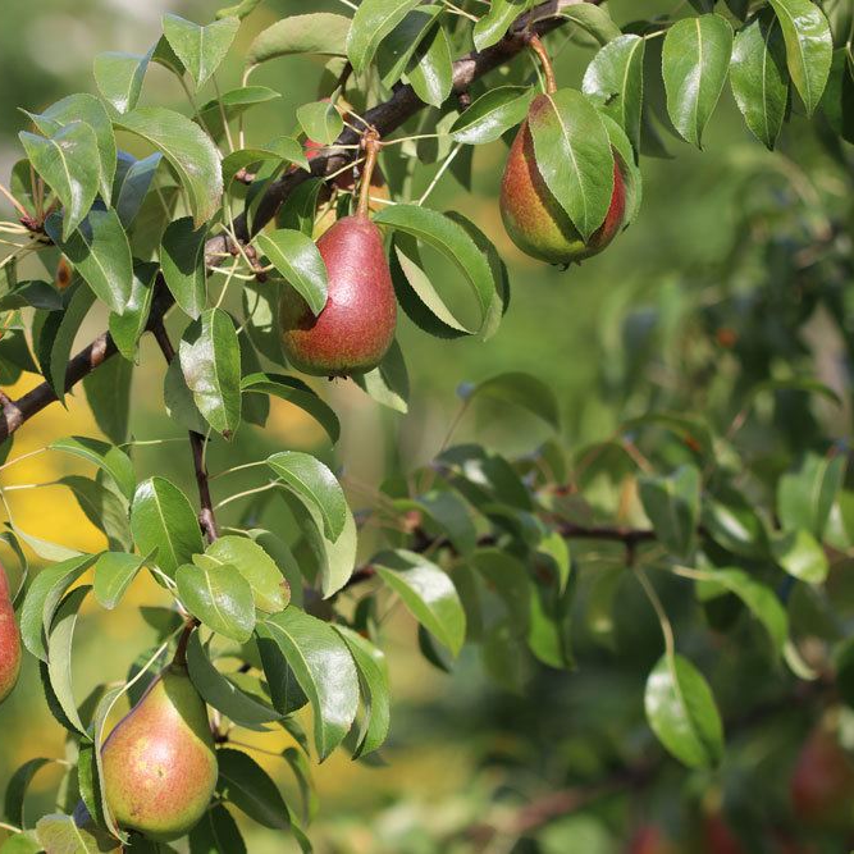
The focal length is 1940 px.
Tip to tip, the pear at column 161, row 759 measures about 83 mm.
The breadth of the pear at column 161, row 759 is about 55 mm.
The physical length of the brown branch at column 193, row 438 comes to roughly 137 mm.
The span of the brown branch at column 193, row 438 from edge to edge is 8 mm.
